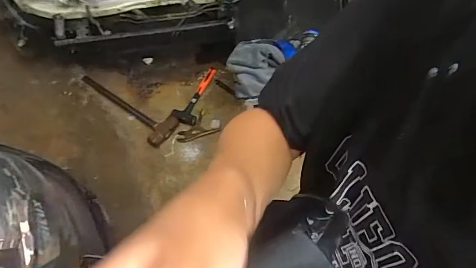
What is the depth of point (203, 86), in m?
1.698
